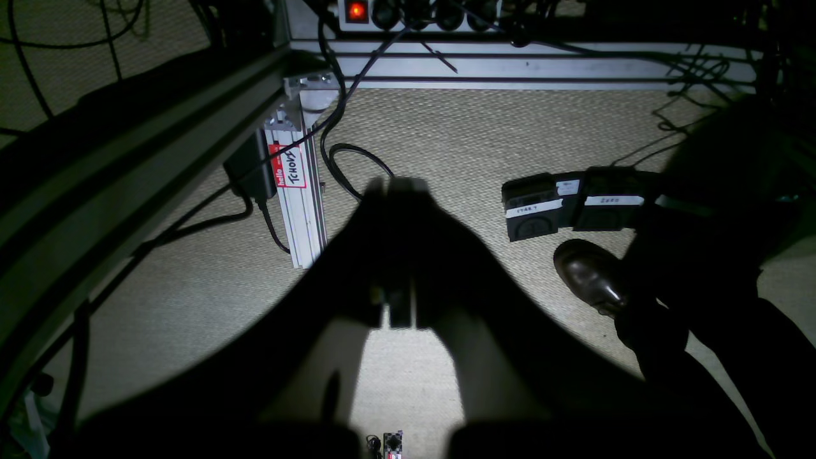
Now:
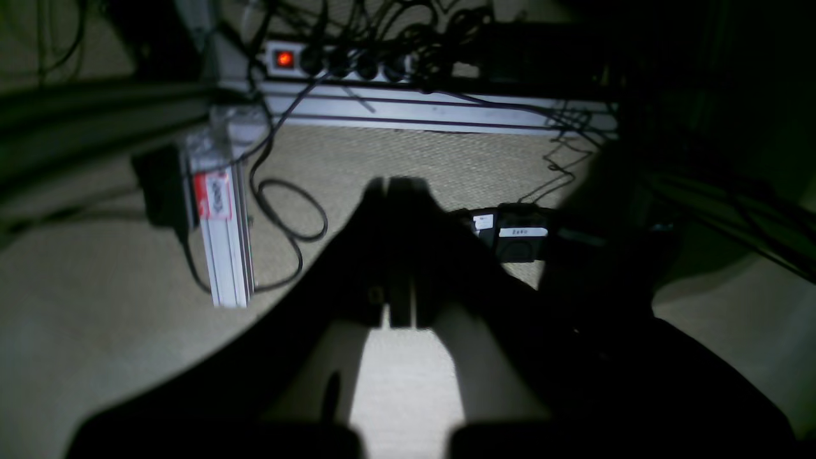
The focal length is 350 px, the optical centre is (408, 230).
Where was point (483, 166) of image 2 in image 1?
[576, 126]
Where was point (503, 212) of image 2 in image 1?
[592, 177]
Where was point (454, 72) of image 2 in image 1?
[555, 11]
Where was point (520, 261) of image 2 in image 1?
[605, 229]
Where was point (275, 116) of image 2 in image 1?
[348, 79]
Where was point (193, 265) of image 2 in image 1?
[272, 227]
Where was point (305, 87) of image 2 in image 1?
[379, 44]
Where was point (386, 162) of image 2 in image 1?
[463, 124]
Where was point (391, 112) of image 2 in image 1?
[476, 70]
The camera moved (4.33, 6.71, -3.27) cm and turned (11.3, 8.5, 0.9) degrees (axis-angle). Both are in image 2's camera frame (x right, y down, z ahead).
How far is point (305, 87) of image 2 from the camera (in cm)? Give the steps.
In image 1: (379, 44)
Lens distortion: small
With the camera's turn undone = (379, 44) rotated by (-11.3, -8.5, -0.9) degrees = (328, 123)
Shift in y = 123 - 87 = 36 px
Pixels from centre = 123 - 230 = -107 px
Depth = (focal length · move down - pixels from centre · move ahead) / shift = (350 · 6.71 - (-107) · (-3.27)) / 36 = (2348.5 - 349.89) / 36 = 1998.61 / 36 = 55.5 cm
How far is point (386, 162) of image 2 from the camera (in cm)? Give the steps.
In image 1: (463, 124)
Lens distortion: small
With the camera's turn undone = (463, 124) rotated by (-11.3, -8.5, -0.9) degrees = (408, 196)
Shift in y = 196 - 162 = 34 px
Pixels from centre = 196 - 230 = -34 px
Depth = (focal length · move down - pixels from centre · move ahead) / shift = (350 · 6.71 - (-34) · (-3.27)) / 34 = (2348.5 - 111.18) / 34 = 2237.32 / 34 = 65.8 cm
